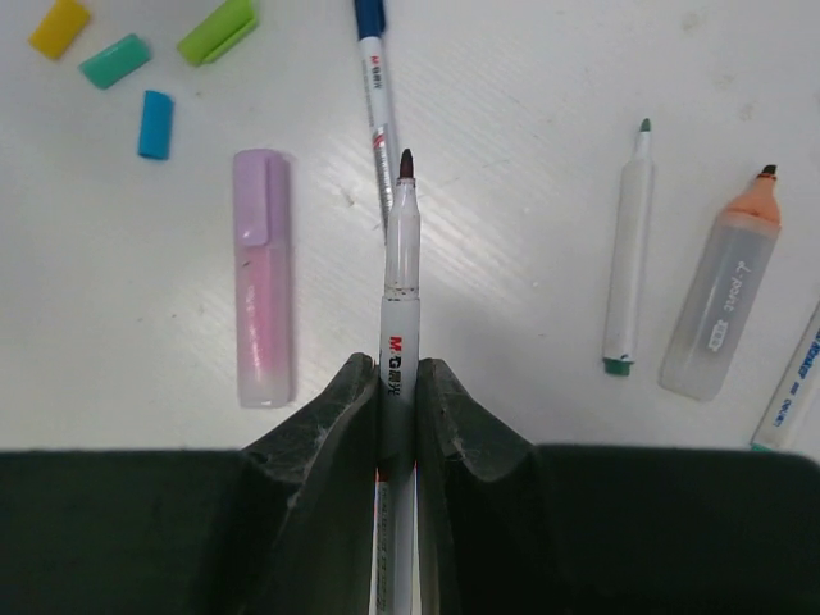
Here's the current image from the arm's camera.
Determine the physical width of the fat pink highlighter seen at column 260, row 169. I'd estimate 2.4 cm.
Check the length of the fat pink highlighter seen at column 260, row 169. About 11.6 cm.
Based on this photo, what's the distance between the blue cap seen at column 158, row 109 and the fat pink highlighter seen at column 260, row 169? approx 6.4 cm
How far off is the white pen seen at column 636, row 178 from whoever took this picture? 21.6 cm.
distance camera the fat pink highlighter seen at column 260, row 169 The camera is 22.1 cm from the fat pink highlighter seen at column 260, row 169.
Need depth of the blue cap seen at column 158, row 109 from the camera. Looks like 23.5 cm.
